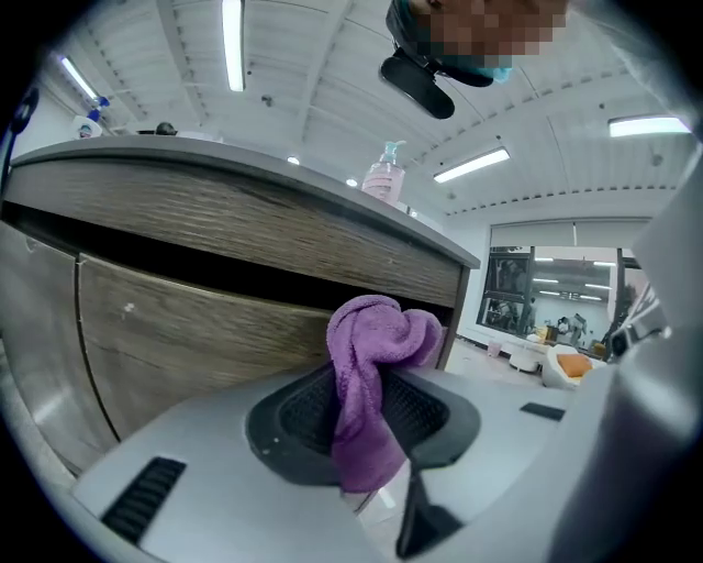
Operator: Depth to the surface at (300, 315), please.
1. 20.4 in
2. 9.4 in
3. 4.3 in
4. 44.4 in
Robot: 3. 4.3 in
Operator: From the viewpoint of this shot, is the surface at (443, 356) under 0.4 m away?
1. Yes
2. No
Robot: 1. Yes
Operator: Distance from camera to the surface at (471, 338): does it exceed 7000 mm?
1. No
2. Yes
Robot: 1. No
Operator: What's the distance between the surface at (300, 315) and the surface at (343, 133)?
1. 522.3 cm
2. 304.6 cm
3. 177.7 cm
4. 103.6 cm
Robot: 2. 304.6 cm
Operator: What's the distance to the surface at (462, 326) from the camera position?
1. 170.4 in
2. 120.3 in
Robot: 2. 120.3 in
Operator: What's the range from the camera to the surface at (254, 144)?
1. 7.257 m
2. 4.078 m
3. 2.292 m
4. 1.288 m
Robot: 3. 2.292 m
